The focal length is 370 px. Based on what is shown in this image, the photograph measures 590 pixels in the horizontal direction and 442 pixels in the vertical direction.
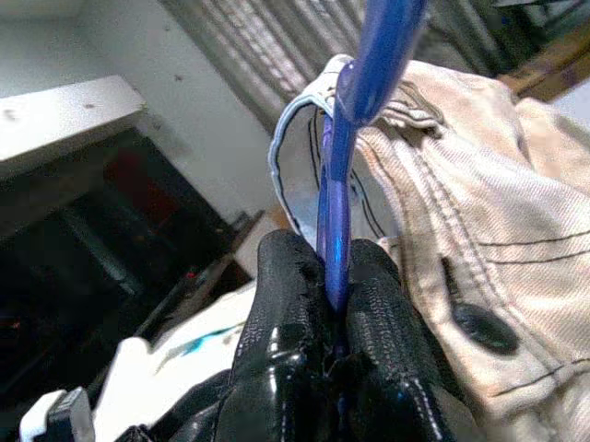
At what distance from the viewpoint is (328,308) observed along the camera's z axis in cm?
7.1

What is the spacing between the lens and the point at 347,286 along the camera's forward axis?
0.07m

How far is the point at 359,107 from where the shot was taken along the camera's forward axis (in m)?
0.06

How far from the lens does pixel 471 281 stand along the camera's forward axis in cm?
12.2

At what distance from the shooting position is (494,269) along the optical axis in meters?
0.12

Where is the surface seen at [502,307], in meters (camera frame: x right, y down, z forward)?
(0.065, 0.028, 0.117)

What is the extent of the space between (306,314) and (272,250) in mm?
21

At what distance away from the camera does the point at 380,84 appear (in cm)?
6.1

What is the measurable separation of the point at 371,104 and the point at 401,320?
37 millimetres

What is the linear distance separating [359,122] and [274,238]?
3.4 cm

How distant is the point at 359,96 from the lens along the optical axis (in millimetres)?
63

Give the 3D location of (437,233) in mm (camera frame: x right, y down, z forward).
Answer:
(49, 5, 130)

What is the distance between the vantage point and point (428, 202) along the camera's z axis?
0.14m

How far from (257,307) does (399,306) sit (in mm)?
25

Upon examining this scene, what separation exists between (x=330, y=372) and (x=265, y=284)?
0.064 feet

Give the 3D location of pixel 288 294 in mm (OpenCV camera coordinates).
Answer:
(-2, 14, 67)

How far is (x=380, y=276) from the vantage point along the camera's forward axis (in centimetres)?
7.3
